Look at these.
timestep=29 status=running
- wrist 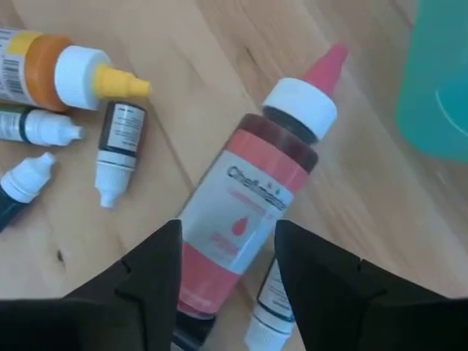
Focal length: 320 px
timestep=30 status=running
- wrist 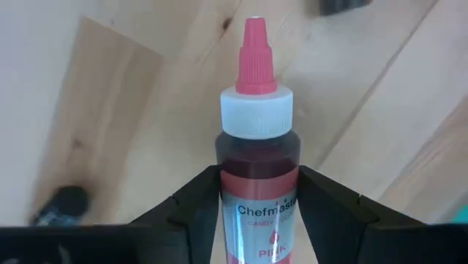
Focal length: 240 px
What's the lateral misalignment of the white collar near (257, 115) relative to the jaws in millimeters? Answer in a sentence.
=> My estimate is 3 millimeters left.
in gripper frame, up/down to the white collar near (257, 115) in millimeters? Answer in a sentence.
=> Jog 32 millimeters up.
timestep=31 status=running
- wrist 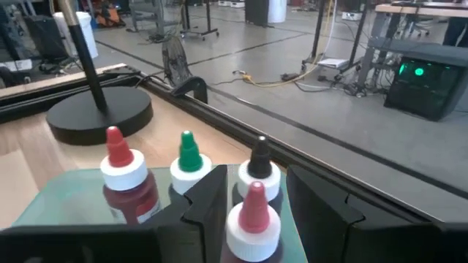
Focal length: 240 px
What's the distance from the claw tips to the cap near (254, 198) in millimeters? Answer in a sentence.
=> I estimate 13 millimeters.
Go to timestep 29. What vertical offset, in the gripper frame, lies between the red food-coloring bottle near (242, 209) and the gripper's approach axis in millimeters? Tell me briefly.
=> 5 millimeters up in the tool frame.
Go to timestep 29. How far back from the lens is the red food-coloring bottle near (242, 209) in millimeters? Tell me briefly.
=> About 113 millimeters from the camera.
